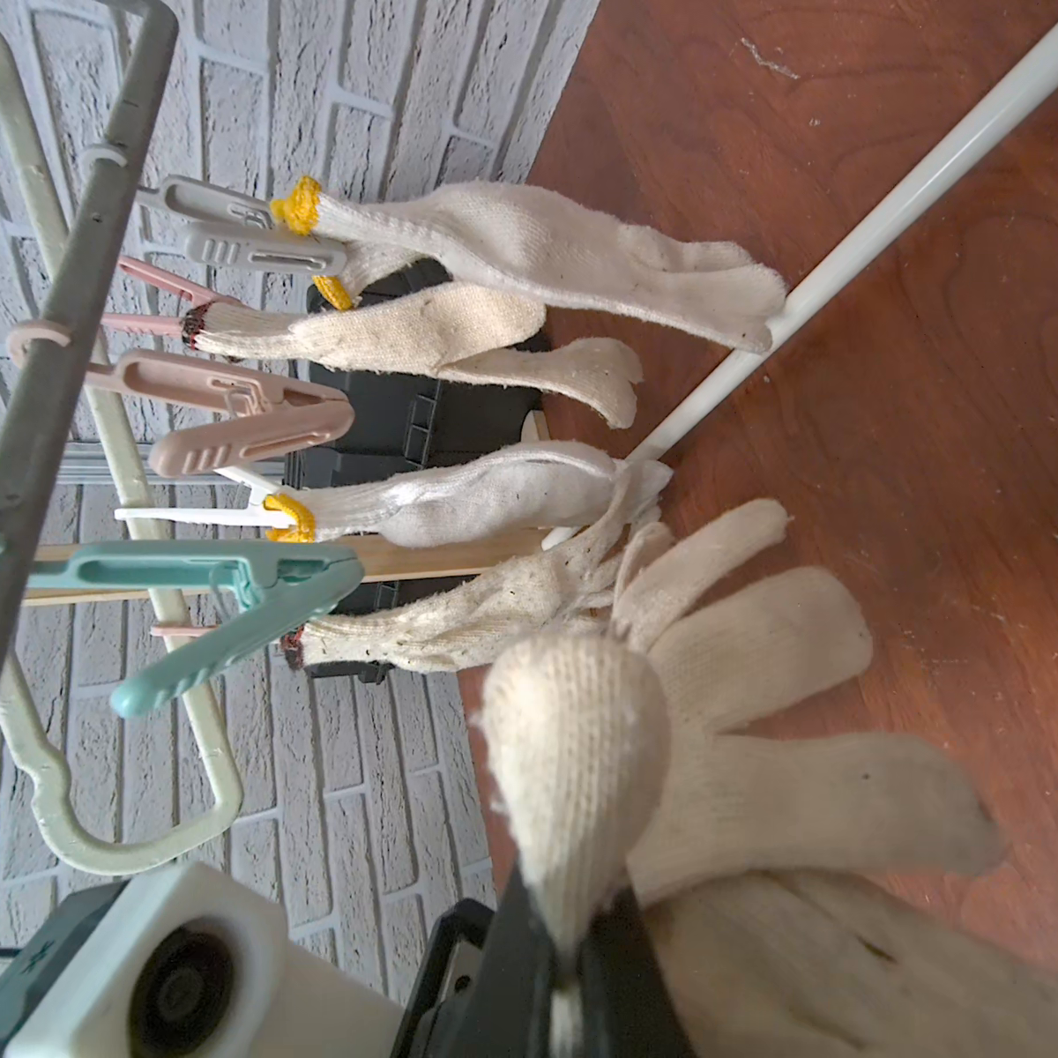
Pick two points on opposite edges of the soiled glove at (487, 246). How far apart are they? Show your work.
Actual size ≈ 18.5 cm
Edges: (317, 222), (785, 288)
Apparent size = √((785 − 317)² + (288 − 222)²) = 473 px
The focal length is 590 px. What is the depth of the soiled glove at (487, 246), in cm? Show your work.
Depth = focal length × actual size ÷ apparent size = 590 × 18.5 ÷ 473 = 23.1 cm
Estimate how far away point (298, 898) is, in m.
0.621
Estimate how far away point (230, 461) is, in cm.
15.7
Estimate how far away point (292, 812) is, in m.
0.652
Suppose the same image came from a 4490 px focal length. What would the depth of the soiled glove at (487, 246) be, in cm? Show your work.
Depth = focal length × actual size ÷ apparent size = 4490 × 18.5 ÷ 473 = 175.6 cm
